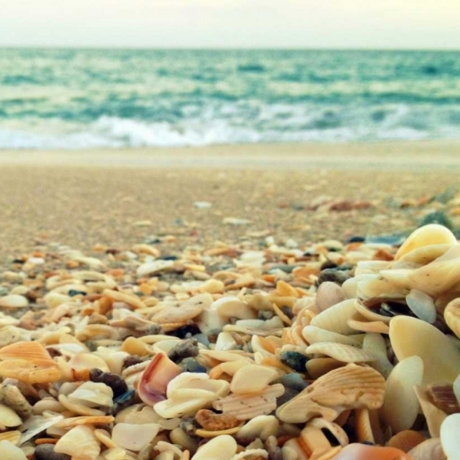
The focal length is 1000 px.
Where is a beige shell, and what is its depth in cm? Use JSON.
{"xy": [335, 394], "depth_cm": 21.2}
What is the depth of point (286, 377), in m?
0.229
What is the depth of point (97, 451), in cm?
21.2
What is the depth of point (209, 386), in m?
0.229
